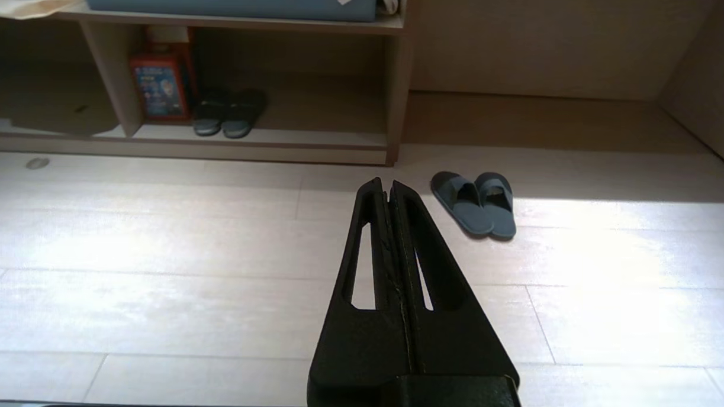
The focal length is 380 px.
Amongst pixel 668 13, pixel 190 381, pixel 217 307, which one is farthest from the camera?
pixel 668 13

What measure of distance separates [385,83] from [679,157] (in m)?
1.08

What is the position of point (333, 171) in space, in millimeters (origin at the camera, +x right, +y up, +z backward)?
(-90, 102, -1203)

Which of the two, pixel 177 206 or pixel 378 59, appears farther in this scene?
pixel 378 59

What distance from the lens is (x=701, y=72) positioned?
1.44 metres

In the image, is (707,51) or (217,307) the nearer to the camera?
(217,307)

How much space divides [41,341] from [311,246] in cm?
58.2

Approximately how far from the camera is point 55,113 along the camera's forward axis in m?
1.21

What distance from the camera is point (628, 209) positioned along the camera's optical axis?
3.740 feet

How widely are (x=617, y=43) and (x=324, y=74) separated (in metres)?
1.15

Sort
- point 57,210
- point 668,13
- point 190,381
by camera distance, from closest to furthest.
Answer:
point 190,381 < point 57,210 < point 668,13

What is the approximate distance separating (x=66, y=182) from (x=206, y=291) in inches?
24.42

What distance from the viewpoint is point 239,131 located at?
3.836 feet

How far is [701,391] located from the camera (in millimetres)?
750

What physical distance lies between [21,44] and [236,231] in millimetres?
1269

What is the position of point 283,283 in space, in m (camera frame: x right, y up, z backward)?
(-0.183, -0.186, -0.883)

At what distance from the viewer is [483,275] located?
36.72 inches

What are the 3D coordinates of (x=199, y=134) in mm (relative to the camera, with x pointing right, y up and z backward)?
(-503, 213, -1168)

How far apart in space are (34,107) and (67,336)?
89.5 centimetres

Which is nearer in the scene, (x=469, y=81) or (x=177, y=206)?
(x=177, y=206)

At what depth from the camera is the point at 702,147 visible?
1404 mm

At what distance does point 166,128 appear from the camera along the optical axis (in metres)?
1.19

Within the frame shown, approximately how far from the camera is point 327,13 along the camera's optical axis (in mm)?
946
